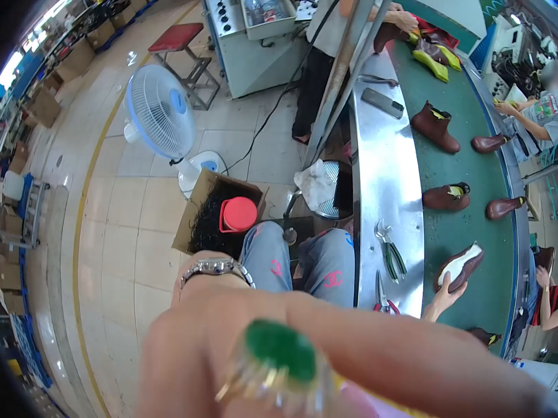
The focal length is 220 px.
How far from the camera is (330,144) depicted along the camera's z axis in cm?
141.4

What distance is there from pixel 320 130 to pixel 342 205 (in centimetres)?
35.1

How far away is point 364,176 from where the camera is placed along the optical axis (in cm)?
60.7

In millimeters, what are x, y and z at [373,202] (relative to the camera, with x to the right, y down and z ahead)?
(279, -21, 589)

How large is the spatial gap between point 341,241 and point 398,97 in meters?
0.637

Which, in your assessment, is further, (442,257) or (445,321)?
(442,257)

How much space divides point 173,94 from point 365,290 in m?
0.923

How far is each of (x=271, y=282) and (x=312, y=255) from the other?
0.499 feet

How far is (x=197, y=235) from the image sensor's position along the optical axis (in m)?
1.092

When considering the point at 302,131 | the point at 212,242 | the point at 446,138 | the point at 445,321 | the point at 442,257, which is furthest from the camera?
the point at 302,131

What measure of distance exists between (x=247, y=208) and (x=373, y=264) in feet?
1.866

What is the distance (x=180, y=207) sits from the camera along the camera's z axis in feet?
4.493

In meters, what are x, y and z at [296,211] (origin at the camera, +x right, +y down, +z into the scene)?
(0.117, 0.018, 1.437)

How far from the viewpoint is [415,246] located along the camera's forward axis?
55.3 centimetres

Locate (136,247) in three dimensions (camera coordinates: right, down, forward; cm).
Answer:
(-105.7, 27.5, 129.8)

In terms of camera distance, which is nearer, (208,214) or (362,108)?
(362,108)

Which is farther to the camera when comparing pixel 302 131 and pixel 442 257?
pixel 302 131

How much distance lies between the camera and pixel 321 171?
896mm

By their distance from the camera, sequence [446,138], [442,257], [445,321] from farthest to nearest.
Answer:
1. [446,138]
2. [442,257]
3. [445,321]

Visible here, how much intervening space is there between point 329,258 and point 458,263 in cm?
39.3

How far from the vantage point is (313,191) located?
887 mm

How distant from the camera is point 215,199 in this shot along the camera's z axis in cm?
112.8

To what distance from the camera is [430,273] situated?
0.553 metres
